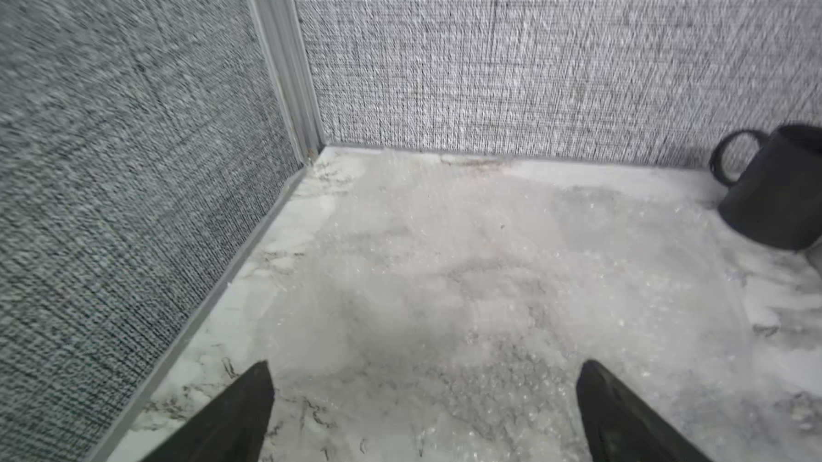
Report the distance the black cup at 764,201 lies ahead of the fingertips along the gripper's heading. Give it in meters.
0.214 meters.
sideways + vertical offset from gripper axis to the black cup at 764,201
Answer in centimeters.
Right 35.2 centimeters, then down 5.2 centimeters.
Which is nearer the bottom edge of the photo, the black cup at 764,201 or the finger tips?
The finger tips.
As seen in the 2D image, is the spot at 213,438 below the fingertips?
Yes.
